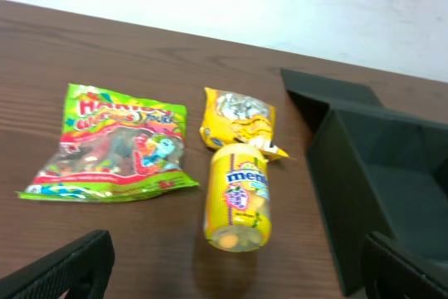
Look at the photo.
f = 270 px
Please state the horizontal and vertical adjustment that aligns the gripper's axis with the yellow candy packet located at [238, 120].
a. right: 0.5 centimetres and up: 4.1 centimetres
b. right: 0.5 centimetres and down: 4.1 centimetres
b. right: 0.5 centimetres and down: 4.1 centimetres
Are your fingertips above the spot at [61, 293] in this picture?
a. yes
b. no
a. yes
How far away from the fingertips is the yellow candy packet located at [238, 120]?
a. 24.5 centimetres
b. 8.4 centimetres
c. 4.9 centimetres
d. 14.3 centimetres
a. 24.5 centimetres
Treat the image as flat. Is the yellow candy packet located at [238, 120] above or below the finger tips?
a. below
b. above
b. above
